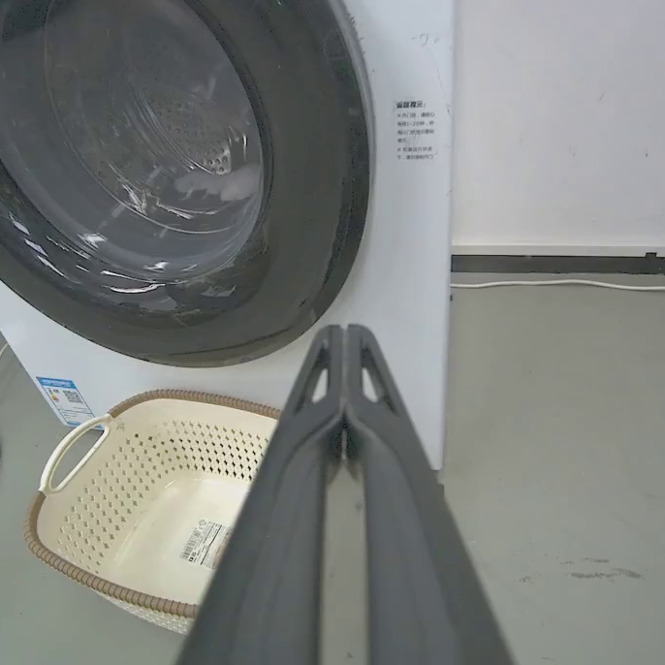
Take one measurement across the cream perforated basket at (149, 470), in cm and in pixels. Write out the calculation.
Physical size ≈ 25.1 cm
Opposite edges: (98, 592), (183, 391)
Apparent size = √((183 - 98)² + (592 - 391)²) = 218 px
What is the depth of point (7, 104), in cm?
47.2
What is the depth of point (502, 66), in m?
0.81
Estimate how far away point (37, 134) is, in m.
0.50
